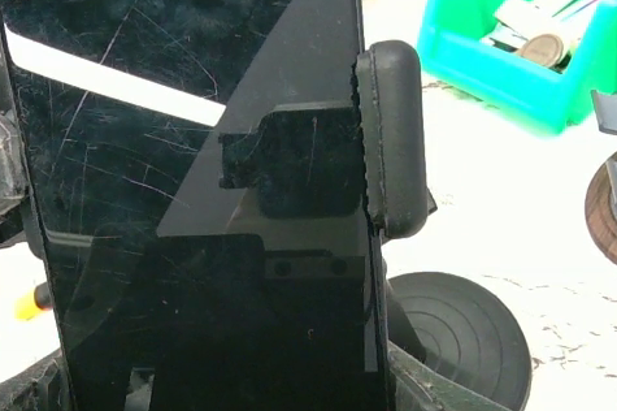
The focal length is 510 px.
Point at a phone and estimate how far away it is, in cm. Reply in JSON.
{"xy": [188, 117], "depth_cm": 8.9}
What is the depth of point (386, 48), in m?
0.081
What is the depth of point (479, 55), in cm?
30.8
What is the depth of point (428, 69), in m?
0.348
